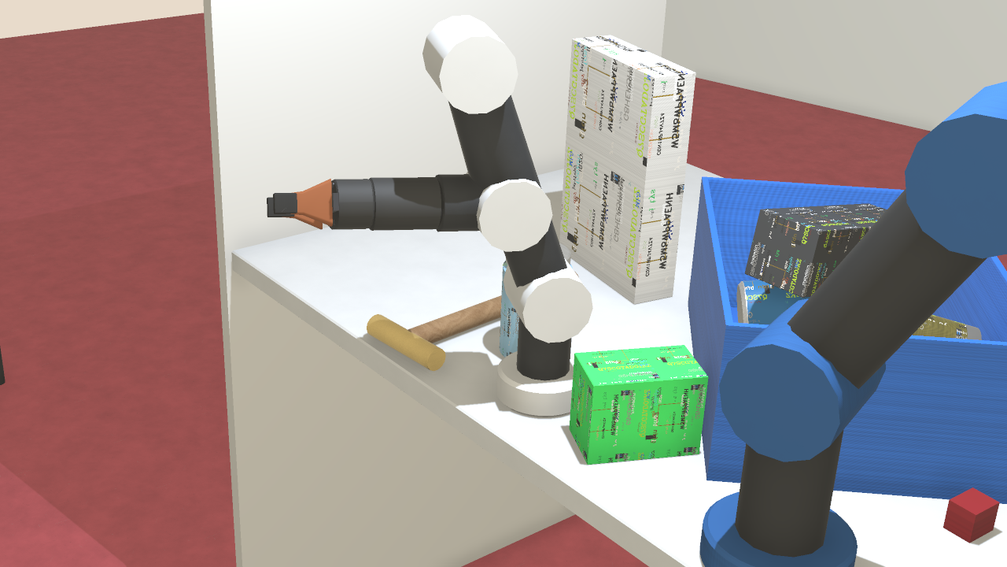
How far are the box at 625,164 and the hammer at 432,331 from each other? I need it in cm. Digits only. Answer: 32
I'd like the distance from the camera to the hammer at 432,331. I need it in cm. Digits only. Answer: 149
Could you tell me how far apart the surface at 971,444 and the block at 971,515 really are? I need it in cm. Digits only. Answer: 8
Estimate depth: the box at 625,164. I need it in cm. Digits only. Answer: 158
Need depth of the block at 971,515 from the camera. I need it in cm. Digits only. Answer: 118
